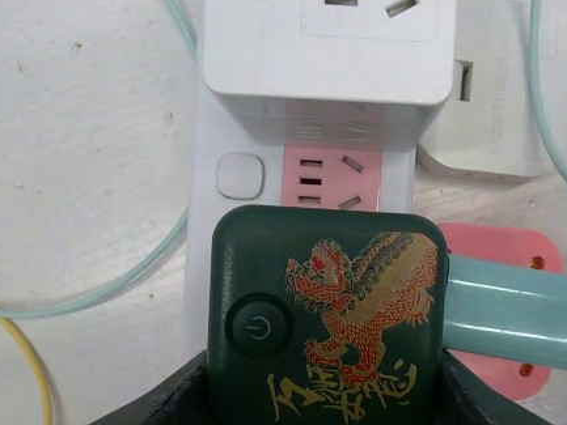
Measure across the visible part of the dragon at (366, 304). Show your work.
Physical size ≈ 2.9 cm
Edges: (360, 253), (375, 379)
Size in pixels = sqrt((375 - 360)^2 + (379 - 253)^2) = 127 px
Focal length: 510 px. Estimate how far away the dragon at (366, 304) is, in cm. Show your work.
Distance = focal length * physical size / size in pixels = 510 * 2.9 / 127 = 11.6 cm
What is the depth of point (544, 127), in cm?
20.3
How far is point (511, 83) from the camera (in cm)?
20.3
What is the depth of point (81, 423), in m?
0.206
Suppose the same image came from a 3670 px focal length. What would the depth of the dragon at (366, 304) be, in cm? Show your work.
Distance = focal length * physical size / size in pixels = 3670 * 2.9 / 127 = 83.8 cm
